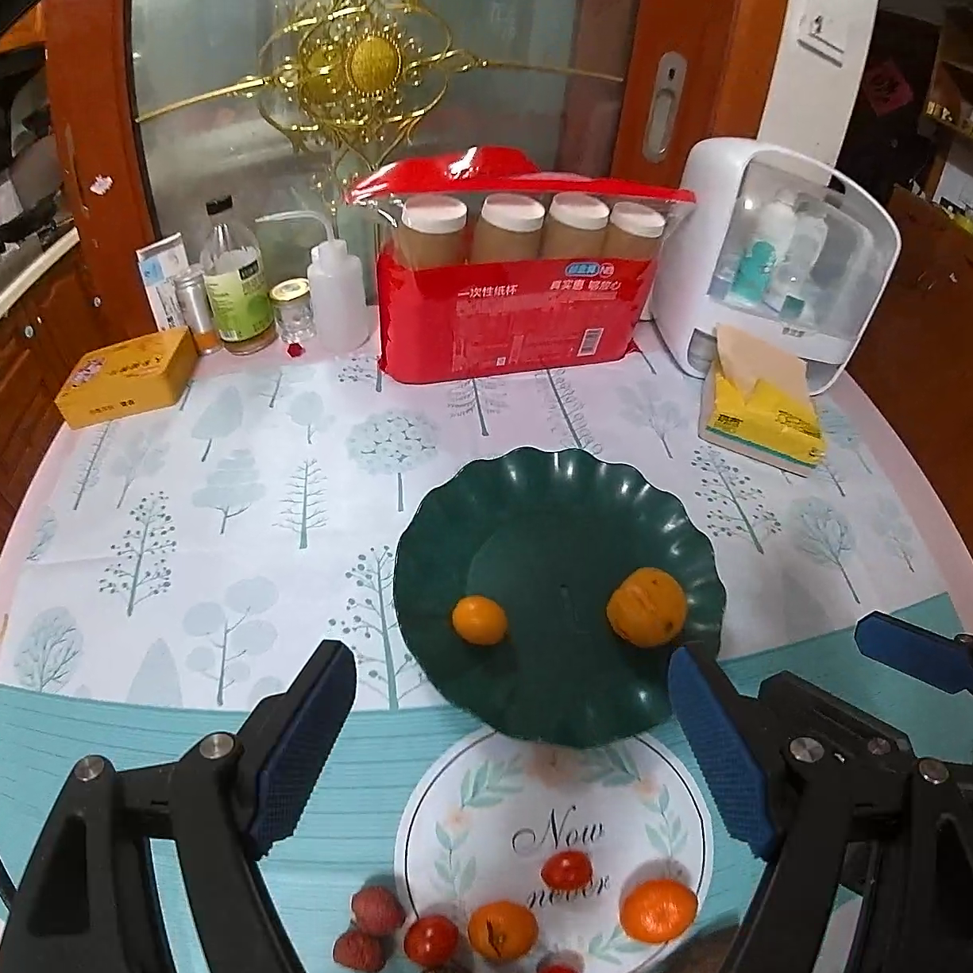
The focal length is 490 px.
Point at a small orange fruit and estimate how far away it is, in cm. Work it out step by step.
Pixel: (480, 620)
Edges: (451, 620), (507, 620)
Size in the image = 507 - 451 = 56 px
Physical size: about 3.6 cm
Distance from the camera = focal length * physical size / size in the image = 490 * 3.6 / 56 = 31.5 cm
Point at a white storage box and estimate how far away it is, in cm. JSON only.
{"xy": [788, 261], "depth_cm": 45.2}
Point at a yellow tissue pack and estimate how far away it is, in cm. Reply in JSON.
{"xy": [760, 412], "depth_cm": 42.7}
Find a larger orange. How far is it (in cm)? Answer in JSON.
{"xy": [646, 607], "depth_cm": 30.0}
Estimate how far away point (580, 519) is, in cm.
38.9
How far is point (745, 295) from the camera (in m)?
0.480
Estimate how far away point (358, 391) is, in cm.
47.0
